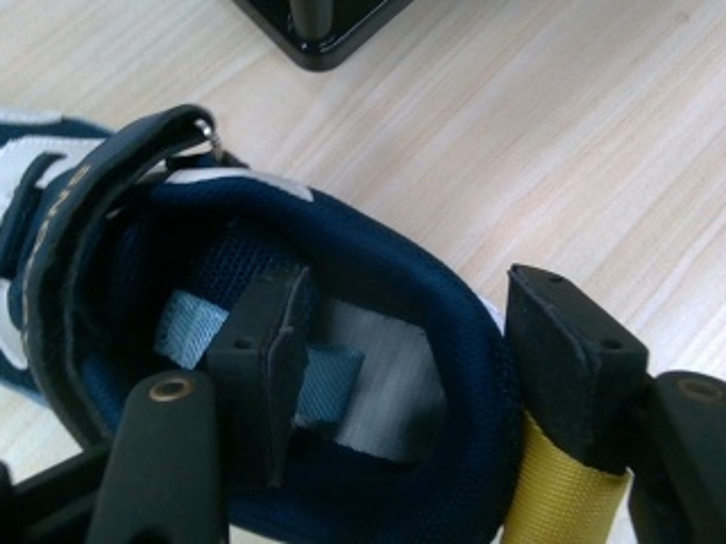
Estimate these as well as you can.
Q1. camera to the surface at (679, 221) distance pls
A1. approx. 200 millimetres

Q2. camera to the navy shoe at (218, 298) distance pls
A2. approx. 132 millimetres

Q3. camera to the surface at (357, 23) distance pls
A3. approx. 189 millimetres

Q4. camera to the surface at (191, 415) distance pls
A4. approx. 63 millimetres

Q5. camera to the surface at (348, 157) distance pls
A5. approx. 194 millimetres

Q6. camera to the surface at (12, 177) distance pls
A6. approx. 143 millimetres

